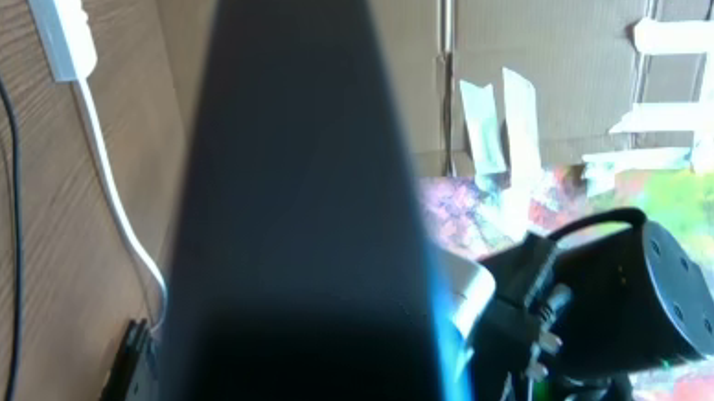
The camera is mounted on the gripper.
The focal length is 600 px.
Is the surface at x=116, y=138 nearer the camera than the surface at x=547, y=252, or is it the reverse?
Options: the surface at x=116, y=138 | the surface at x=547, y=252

the surface at x=547, y=252

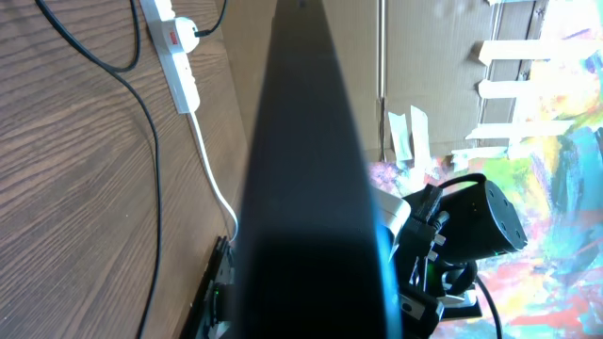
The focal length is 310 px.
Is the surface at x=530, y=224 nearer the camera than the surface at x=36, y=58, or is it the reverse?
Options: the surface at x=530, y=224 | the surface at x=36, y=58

the surface at x=36, y=58

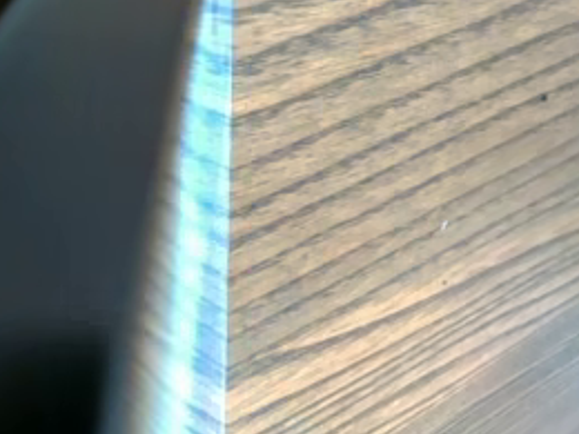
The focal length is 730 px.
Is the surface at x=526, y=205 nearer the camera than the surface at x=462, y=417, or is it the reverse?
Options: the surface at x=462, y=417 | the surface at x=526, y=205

the surface at x=526, y=205

